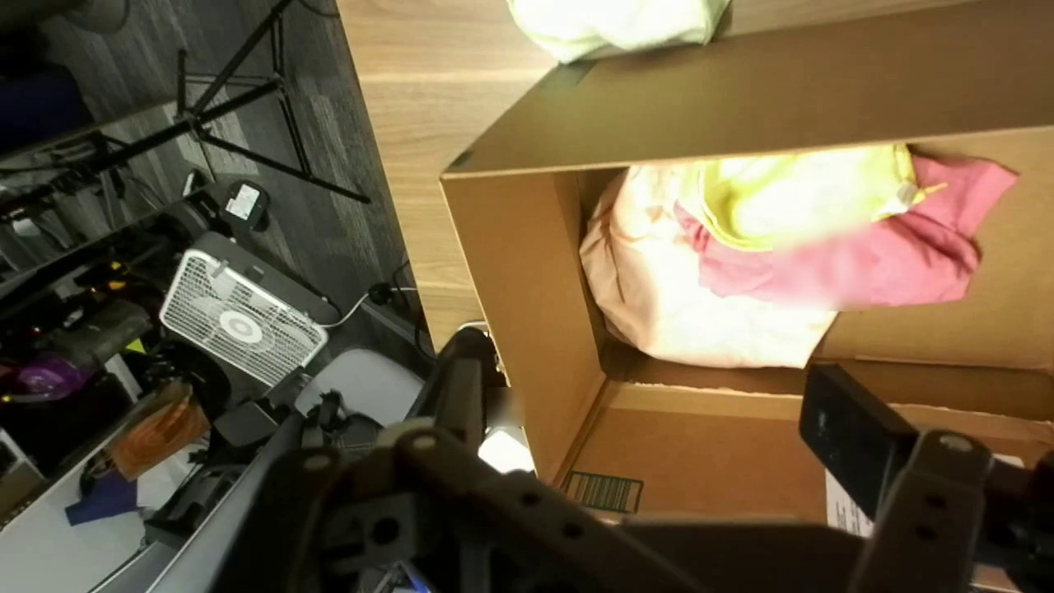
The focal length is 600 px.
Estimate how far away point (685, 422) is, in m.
0.64
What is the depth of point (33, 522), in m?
2.65
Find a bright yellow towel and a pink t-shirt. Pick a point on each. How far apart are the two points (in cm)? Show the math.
Bright yellow towel: pixel (777, 200), depth: about 48.2 cm
Pink t-shirt: pixel (906, 262), depth: about 52.8 cm
Difference in the image plane: about 13.9 cm
Depth difference = 52.8 - 48.2 = 4.6 cm
Straight-line distance = sqrt(difference in the image plane^2 + depth difference^2) = sqrt(13.9^2 + 4.6^2) = 14.6 cm
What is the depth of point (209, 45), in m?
1.65
